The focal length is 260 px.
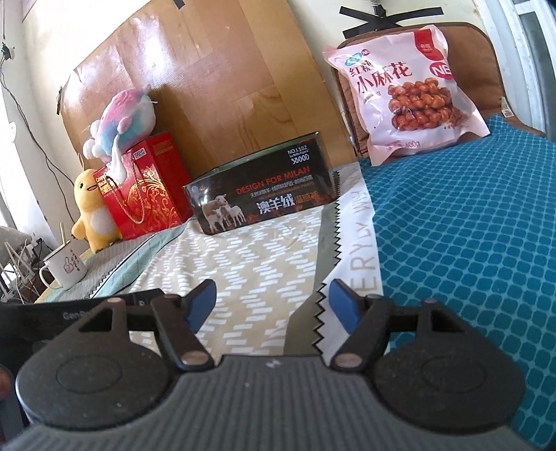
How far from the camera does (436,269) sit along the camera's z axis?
14.7 cm

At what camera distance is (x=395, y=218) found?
0.680ft

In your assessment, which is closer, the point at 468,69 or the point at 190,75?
the point at 468,69

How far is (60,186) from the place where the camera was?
0.683 m

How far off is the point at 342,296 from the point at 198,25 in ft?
1.871

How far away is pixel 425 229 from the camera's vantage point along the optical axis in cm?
18.7

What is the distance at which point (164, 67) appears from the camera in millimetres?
470

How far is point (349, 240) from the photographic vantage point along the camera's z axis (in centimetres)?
22.2

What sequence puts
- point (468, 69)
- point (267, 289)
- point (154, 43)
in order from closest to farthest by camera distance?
1. point (267, 289)
2. point (468, 69)
3. point (154, 43)

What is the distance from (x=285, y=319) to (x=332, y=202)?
18.9 centimetres

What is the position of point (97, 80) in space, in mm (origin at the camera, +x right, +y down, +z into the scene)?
(-470, -386, 506)

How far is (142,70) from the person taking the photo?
1.582 feet

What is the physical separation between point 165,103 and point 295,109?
296 millimetres

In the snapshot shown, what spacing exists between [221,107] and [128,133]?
0.650ft

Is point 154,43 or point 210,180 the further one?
point 154,43

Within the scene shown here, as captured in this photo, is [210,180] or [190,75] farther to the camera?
[190,75]

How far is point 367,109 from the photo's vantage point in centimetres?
35.9

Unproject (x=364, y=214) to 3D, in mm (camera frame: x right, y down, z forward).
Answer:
(93, -9, 250)

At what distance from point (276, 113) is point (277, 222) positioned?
10.41 inches

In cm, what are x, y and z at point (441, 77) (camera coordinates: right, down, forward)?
(25.6, -21.9, 28.2)

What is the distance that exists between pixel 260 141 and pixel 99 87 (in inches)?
19.09

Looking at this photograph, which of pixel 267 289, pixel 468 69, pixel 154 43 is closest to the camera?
pixel 267 289

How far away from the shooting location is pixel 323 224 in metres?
0.267
